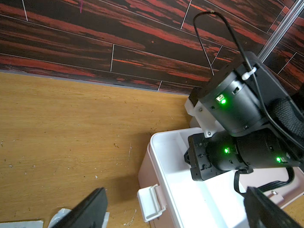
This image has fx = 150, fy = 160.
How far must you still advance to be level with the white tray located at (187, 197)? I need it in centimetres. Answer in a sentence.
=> The remaining forward travel before the fingers are even with the white tray located at (187, 197) is 10.2 centimetres.
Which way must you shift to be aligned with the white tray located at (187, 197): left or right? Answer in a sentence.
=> Compared with the jaws, the white tray located at (187, 197) is off to the right.
